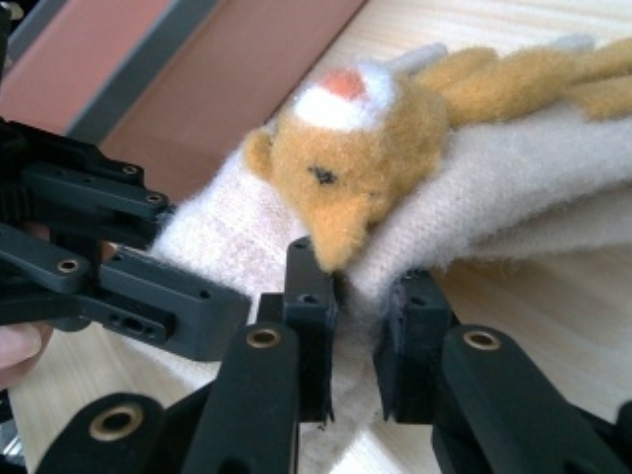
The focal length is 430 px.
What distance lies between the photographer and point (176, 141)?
0.227 metres

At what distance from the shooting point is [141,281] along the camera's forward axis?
112 millimetres

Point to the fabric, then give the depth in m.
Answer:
(528, 178), 0.091 m

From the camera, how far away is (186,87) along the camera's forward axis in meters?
0.214

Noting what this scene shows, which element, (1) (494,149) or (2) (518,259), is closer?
(1) (494,149)

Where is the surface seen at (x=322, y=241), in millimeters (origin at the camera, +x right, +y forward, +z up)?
(1, 92, -1)

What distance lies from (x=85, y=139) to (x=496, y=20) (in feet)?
0.674

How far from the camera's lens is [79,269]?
0.361ft

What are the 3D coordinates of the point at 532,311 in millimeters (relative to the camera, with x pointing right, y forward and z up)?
(76, 152, -26)

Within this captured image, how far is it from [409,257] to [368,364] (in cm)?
2.4

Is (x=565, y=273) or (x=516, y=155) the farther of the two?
(x=565, y=273)

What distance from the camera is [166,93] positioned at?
209 millimetres

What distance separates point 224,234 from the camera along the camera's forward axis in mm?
127

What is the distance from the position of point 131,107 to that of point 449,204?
16.6 centimetres

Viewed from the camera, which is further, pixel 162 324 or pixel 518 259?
pixel 518 259

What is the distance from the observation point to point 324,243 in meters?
0.091

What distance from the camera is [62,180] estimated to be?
14.5 cm

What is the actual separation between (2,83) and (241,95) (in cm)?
20.3
